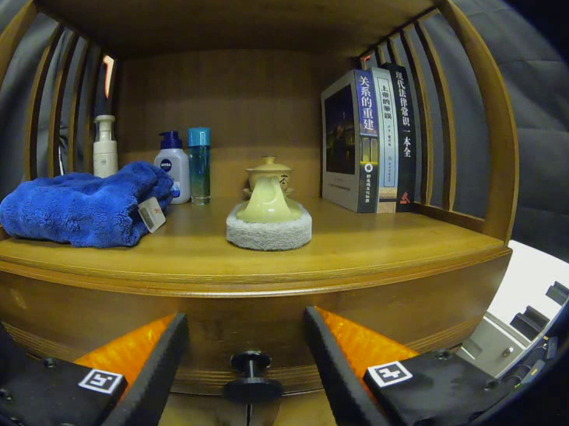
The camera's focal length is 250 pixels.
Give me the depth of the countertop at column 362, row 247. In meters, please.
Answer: 0.211 meters
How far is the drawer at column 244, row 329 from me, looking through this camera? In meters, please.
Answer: 0.143 meters
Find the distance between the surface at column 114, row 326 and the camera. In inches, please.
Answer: 5.1 inches
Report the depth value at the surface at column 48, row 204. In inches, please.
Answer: 5.8 inches
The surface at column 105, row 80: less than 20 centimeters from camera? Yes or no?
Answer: no
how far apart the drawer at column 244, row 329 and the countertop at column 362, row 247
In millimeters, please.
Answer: 124 millimeters
